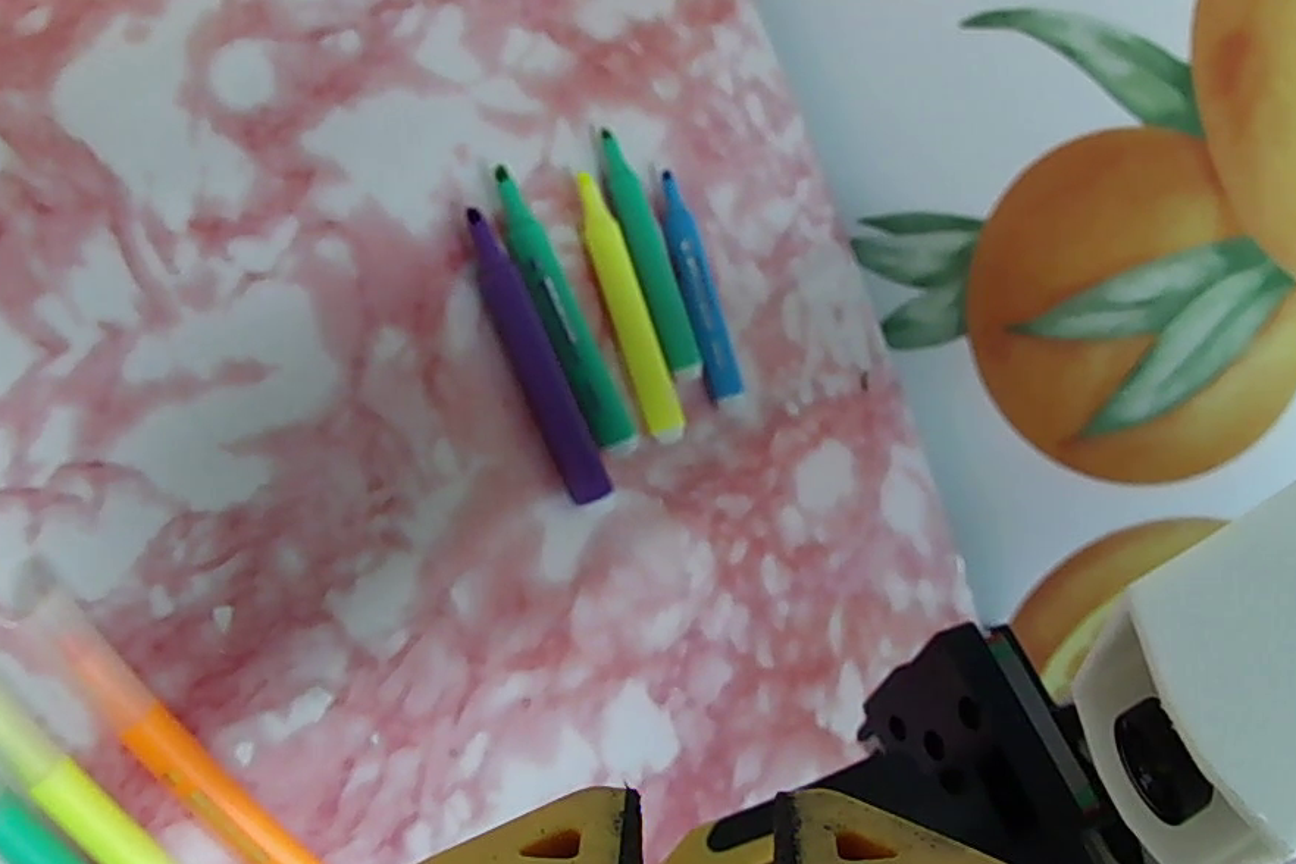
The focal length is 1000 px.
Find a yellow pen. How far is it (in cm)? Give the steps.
Position in the image: (635, 332)
Edges: (581, 172), (671, 438)
Span in pixels = sqrt((671 - 581)**2 + (438 - 172)**2) = 281 px
Physical span ~ 12.1 cm
Depth = focal length * physical span / span in pixels = 1000 * 12.1 / 281 = 43.1 cm
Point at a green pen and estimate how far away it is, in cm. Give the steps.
Position in the image: (576, 353)
Edges: (494, 170), (623, 450)
Span in pixels = sqrt((623 - 494)**2 + (450 - 170)**2) = 308 px
Physical span ~ 12.0 cm
Depth = focal length * physical span / span in pixels = 1000 * 12.0 / 308 = 39.0 cm
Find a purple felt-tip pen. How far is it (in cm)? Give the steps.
Position in the image: (512, 312)
Edges: (467, 212), (595, 499)
Span in pixels = sqrt((595 - 467)**2 + (499 - 212)**2) = 314 px
Physical span ~ 11.6 cm
Depth = focal length * physical span / span in pixels = 1000 * 11.6 / 314 = 36.9 cm
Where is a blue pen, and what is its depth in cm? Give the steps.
Position in the image: (681, 228)
Edges: (664, 173), (729, 399)
Span in pixels = sqrt((729 - 664)**2 + (399 - 173)**2) = 235 px
Physical span ~ 11.5 cm
Depth = focal length * physical span / span in pixels = 1000 * 11.5 / 235 = 48.9 cm
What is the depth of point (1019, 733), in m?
0.158
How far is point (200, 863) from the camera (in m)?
0.198
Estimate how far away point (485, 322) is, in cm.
35.9
